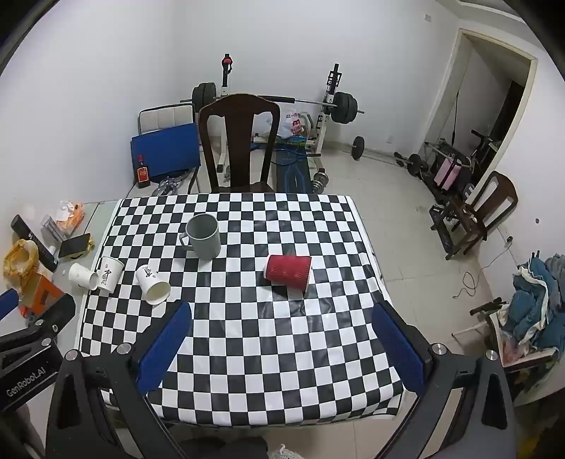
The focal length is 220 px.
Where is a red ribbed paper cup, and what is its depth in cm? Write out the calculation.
Position in the image: (287, 270)
Opposite edges: (265, 266), (309, 274)
Apparent span = sqrt((309 - 265)**2 + (274 - 266)**2) = 45 px
Actual span ~ 10.5 cm
Depth = focal length * actual span / apparent span = 220 * 10.5 / 45 = 51.3 cm
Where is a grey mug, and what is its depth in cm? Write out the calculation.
Position in the image: (204, 227)
Opposite edges: (194, 252), (215, 217)
Apparent span = sqrt((215 - 194)**2 + (252 - 217)**2) = 41 px
Actual span ~ 10.4 cm
Depth = focal length * actual span / apparent span = 220 * 10.4 / 41 = 55.8 cm
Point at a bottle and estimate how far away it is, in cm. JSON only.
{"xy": [144, 180], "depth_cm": 111.1}
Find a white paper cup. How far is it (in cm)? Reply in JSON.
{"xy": [155, 289], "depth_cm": 45.1}
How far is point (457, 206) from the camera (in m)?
1.486
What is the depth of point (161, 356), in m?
0.075
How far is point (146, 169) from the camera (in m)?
1.093
